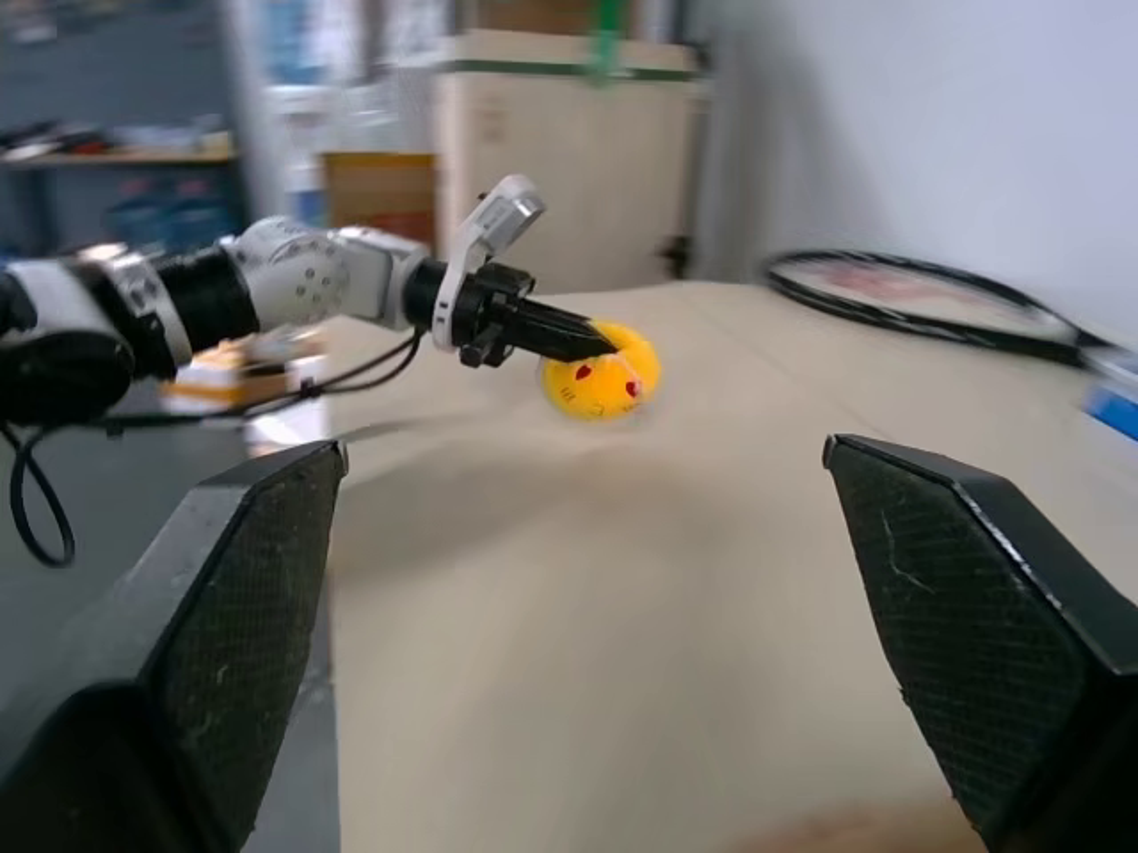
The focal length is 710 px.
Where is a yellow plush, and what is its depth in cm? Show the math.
Pixel: (594, 390)
Edge pixels: (558, 408), (648, 341)
Apparent size = sqrt((648 - 558)^2 + (408 - 341)^2) = 112 px
Actual size ≈ 7.6 cm
Distance from the camera = focal length * actual size / apparent size = 710 * 7.6 / 112 = 48.2 cm
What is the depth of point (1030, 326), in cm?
73.1
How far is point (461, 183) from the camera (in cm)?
110.5
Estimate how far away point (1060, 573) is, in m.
0.063
